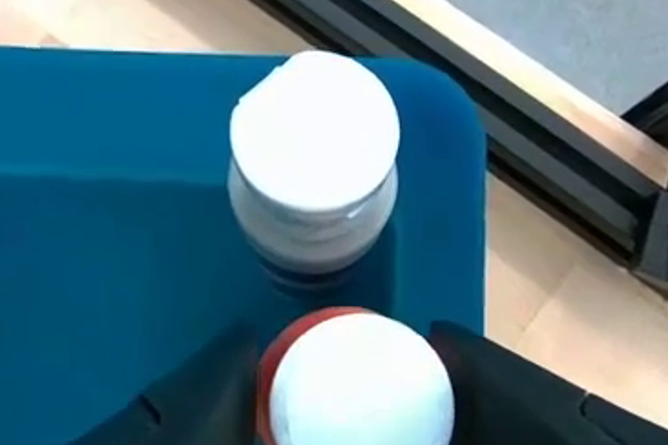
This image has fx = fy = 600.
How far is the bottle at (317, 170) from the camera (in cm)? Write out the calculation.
Physical size: about 2.6 cm
Endpoints: (231, 167), (395, 173)
Apparent size = sqrt((395 - 231)^2 + (173 - 167)^2) = 164 px
Distance from the camera = focal length * physical size / apparent size = 600 * 2.6 / 164 = 9.5 cm
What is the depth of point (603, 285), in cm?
18.9
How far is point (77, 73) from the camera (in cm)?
13.6
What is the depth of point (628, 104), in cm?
109.4
